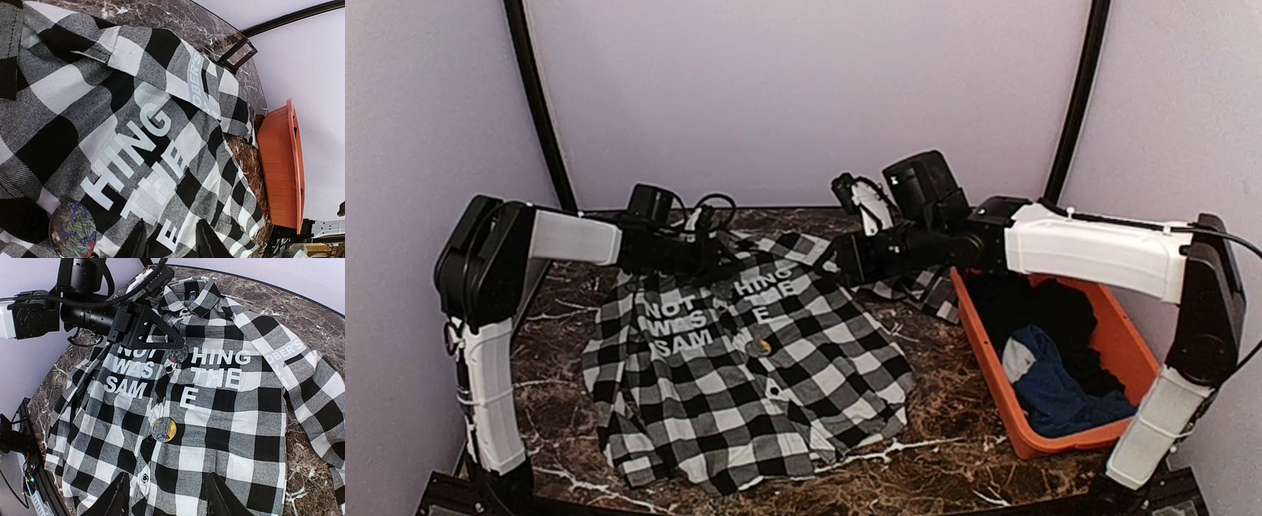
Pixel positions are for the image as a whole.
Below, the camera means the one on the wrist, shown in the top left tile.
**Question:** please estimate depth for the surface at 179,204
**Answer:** 18.4 cm

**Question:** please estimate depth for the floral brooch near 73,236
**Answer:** 9.7 cm

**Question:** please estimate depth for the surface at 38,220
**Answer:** 8.7 cm

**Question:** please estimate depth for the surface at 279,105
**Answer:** 65.7 cm

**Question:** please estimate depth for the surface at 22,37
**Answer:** 9.5 cm

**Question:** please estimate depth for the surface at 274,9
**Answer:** 47.0 cm

